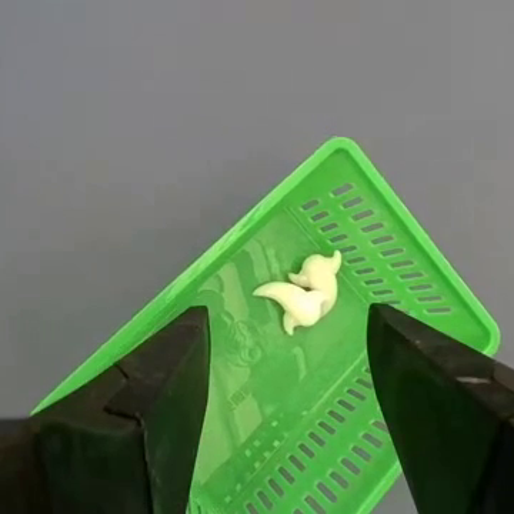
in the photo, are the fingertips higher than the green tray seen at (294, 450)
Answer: yes
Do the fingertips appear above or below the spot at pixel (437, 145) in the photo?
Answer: below
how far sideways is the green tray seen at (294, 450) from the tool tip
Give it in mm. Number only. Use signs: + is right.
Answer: 13
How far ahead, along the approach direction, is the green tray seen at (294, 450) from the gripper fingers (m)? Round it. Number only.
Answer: 0.07
